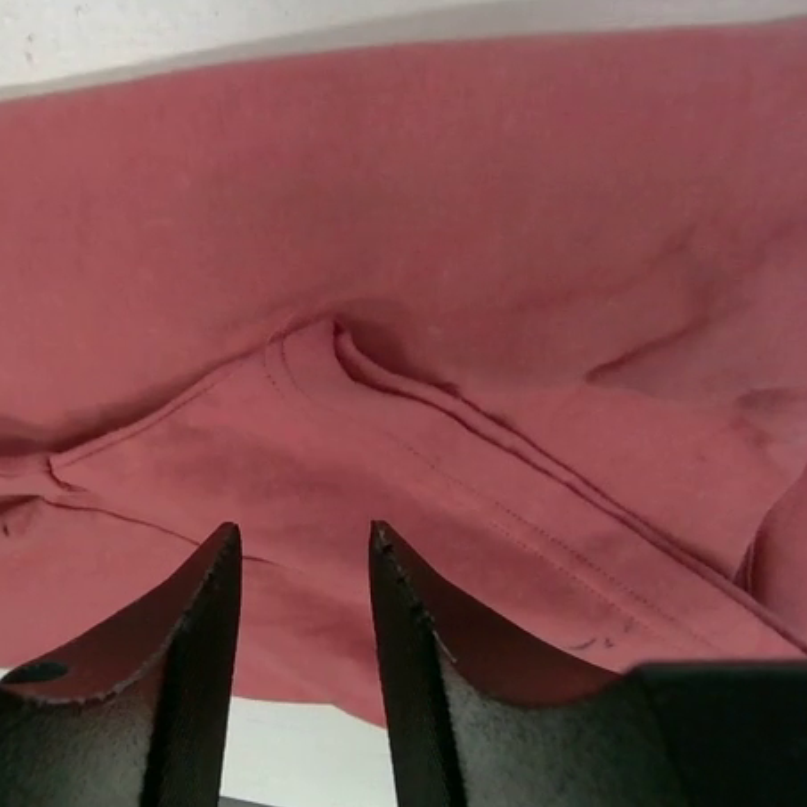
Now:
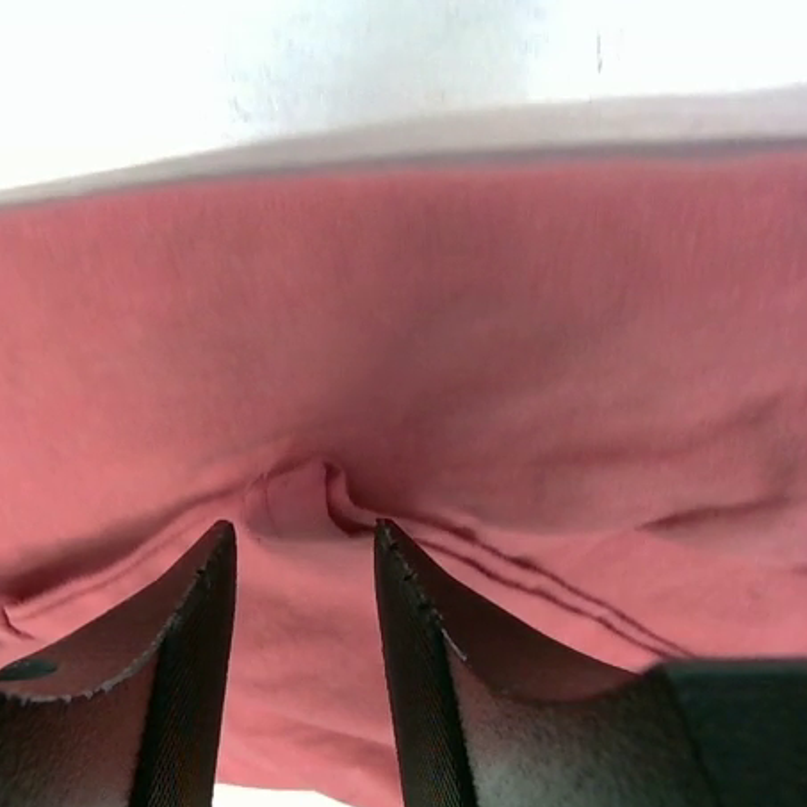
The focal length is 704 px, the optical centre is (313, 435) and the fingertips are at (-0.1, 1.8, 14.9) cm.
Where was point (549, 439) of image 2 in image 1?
[518, 284]
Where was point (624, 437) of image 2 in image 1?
[579, 276]
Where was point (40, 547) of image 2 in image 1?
[83, 413]
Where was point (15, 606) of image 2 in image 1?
[58, 455]
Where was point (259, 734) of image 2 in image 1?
[261, 623]
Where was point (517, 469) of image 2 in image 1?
[492, 317]
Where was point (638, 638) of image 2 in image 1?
[601, 504]
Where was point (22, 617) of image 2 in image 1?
[63, 464]
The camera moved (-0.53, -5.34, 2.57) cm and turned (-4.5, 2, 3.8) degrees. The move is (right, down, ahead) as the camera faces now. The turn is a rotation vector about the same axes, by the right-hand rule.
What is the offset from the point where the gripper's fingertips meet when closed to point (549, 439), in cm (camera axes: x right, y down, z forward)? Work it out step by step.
Match in image 1: (518, 284)
Lens distortion: small
Without the rotation = (518, 284) rotated by (4.5, -2, -3.8) degrees = (483, 214)
Disparity in y = 214 - 439 = -225 px
Pixels from centre = 214 - 435 = -221 px
Depth = (focal length · move down - pixels from centre · move ahead) / disparity = (704 · (-5.34) - (-221) · 2.57) / (-225) = (-3759.36 - (-567.97)) / (-225) = -3191.39 / (-225) = 14.2 cm
Right of the camera = (x - centre x) · depth / focal length = (549 - 313) · 14.2 / 704 = 4.8 cm
Down from the camera = (y - centre y) · depth / focal length = (439 - 435) · 14.2 / 704 = 0.1 cm
From the fingertips = (right, down, depth) - fingertips = (4.8, 0.1, 14.2) - (-0.1, 1.8, 14.9) = (4.9, -1.7, -0.7) cm
Between the fingers? maybe
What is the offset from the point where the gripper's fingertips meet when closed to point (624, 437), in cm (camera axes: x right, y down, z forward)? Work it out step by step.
Match in image 1: (579, 276)
Lens distortion: small
Without the rotation = (579, 276) rotated by (4.5, -2, -3.8) degrees = (544, 202)
Disparity in y = 202 - 437 = -235 px
Pixels from centre = 202 - 435 = -233 px
Depth = (focal length · move down - pixels from centre · move ahead) / disparity = (704 · (-5.34) - (-233) · 2.57) / (-235) = (-3759.36 - (-598.81)) / (-235) = -3160.55 / (-235) = 13.4 cm
Right of the camera = (x - centre x) · depth / focal length = (624 - 313) · 13.4 / 704 = 5.9 cm
Down from the camera = (y - centre y) · depth / focal length = (437 - 435) · 13.4 / 704 = 0.0 cm
From the fingertips = (right, down, depth) - fingertips = (5.9, 0.0, 13.4) - (-0.1, 1.8, 14.9) = (6.0, -1.8, -1.5) cm
Between the fingers? no
